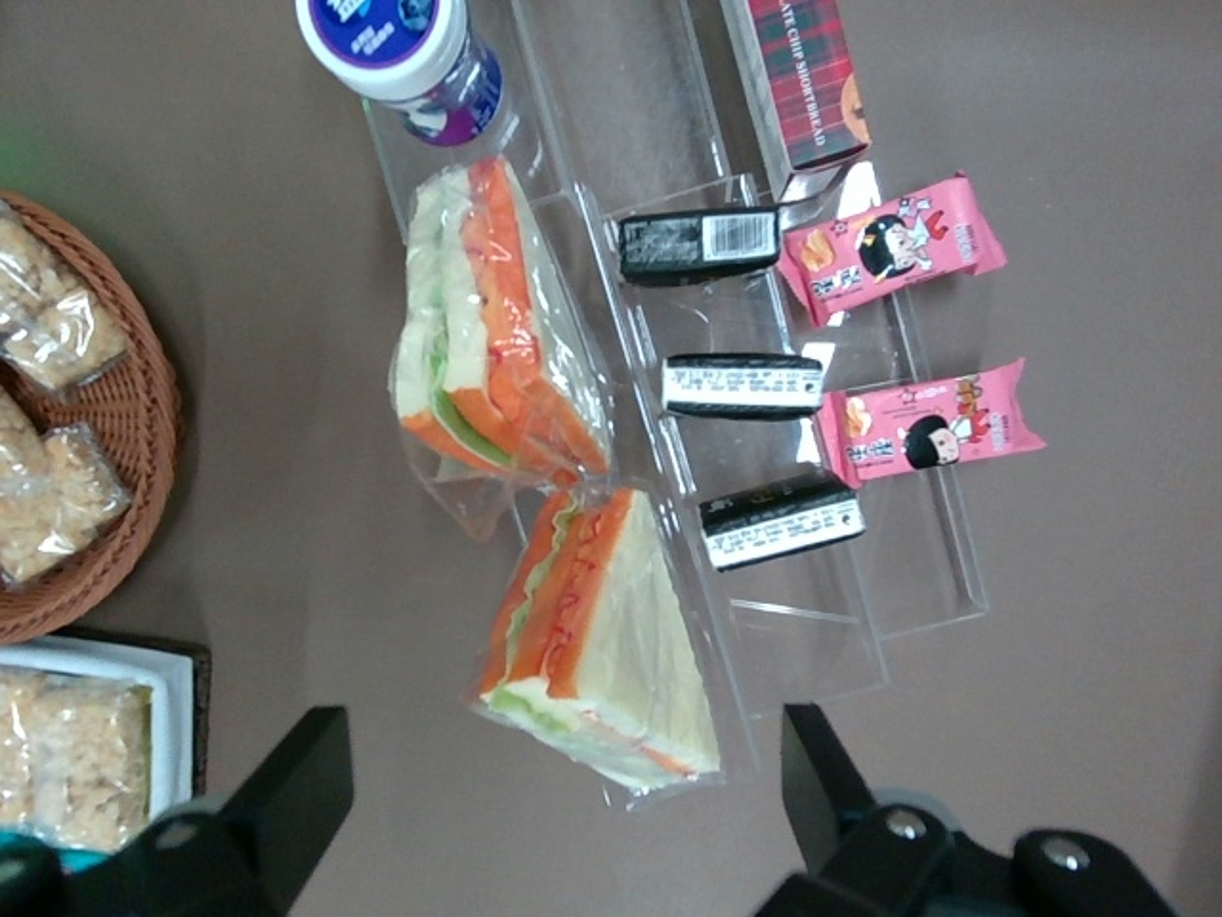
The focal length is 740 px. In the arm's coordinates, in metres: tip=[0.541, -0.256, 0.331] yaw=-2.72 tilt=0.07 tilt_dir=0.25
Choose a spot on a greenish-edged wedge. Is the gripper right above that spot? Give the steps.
Greenish-edged wedge: at (501, 335)
Where the gripper would land: (620, 555)
Error right in the image ≈ -0.035 m
Error up in the image ≈ 0.085 m
Image right, in the arm's axes = (cos(yaw), sin(yaw)) = (cos(-2.72), sin(-2.72)) = (-0.912, -0.409)
Image up, in the arm's axes = (-sin(yaw), cos(yaw)) = (0.409, -0.912)
Move = error right × image right + error up × image up = -0.035 × (-0.912, -0.409) + 0.085 × (0.409, -0.912) = (0.067, -0.063) m
Goal = tip + move = (0.541, -0.256) + (0.067, -0.063) = (0.608, -0.319) m
Length of the move = √(0.067² + (-0.063)²) = 0.092 m
Lined up (within 0.02 m)? 0.092 ≥ 0.02, so no
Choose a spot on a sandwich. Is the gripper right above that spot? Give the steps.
Sandwich: at (596, 652)
Where the gripper would land: (620, 555)
Error right in the image ≈ -0.005 m
Error up in the image ≈ -0.023 m
Image right, in the arm's axes = (cos(yaw), sin(yaw)) = (cos(-2.72), sin(-2.72)) = (-0.912, -0.409)
Image up, in the arm's axes = (-sin(yaw), cos(yaw)) = (0.409, -0.912)
Move = error right × image right + error up × image up = -0.005 × (-0.912, -0.409) + (-0.023) × (0.409, -0.912) = (-0.005, 0.023) m
Goal = tip + move = (0.541, -0.256) + (-0.005, 0.023) = (0.536, -0.233) m
Length of the move = √((-0.005)² + 0.023²) = 0.024 m
Lined up (within 0.02 m)? 0.024 ≥ 0.02, so no
